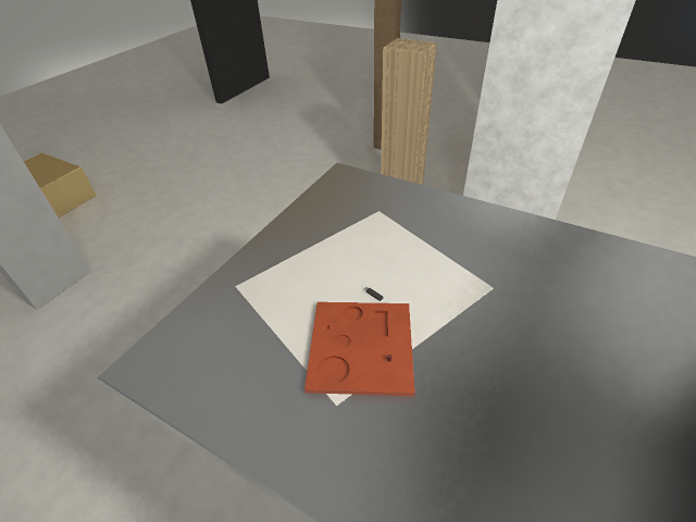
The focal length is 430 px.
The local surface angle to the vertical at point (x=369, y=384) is 90°.
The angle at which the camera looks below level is 43°.
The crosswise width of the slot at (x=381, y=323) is 0.02 m.
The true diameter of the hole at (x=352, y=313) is 0.03 m.
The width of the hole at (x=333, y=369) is 0.05 m.
